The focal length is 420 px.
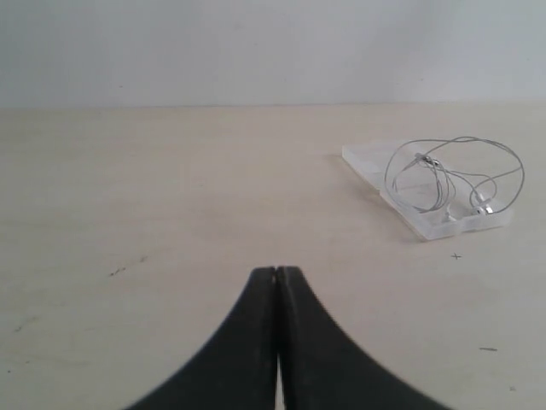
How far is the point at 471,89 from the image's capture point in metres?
0.796

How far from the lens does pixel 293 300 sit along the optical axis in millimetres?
95

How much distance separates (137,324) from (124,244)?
0.095 m

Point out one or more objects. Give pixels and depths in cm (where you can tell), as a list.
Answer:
- case (363,159): 57.4 cm
- cable (452,175)

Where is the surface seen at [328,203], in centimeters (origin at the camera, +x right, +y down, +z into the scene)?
(6.5, 2.0, 48.1)

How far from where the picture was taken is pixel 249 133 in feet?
2.015

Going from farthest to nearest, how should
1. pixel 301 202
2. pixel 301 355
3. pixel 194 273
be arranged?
1. pixel 301 202
2. pixel 194 273
3. pixel 301 355

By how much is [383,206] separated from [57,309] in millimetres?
342

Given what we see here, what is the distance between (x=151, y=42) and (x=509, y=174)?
1.739ft

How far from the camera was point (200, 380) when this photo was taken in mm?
66

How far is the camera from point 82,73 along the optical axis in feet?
1.991

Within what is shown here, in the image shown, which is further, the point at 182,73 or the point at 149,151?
the point at 182,73

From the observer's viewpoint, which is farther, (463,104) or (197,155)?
(463,104)

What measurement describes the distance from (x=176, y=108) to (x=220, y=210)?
278 mm

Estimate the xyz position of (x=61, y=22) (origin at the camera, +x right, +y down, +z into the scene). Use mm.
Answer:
(-278, -216, 562)

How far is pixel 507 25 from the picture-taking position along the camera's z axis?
0.736m

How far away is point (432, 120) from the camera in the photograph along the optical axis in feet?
2.329

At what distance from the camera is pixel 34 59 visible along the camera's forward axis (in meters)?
0.580
